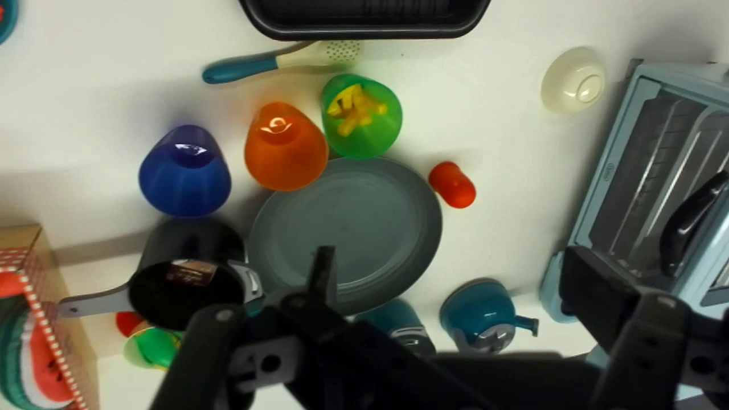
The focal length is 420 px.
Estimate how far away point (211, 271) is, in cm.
49.4
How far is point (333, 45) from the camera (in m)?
0.42
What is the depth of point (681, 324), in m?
0.10
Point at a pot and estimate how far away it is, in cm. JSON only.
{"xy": [196, 239], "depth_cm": 43.7}
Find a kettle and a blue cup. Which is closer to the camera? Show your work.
Kettle: at (481, 315), depth ≈ 63.4 cm
Blue cup: at (185, 179), depth ≈ 43.6 cm
Compare the depths: 43.6 < 63.4
Answer: blue cup
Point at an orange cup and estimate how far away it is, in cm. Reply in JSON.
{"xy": [286, 153], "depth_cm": 45.9}
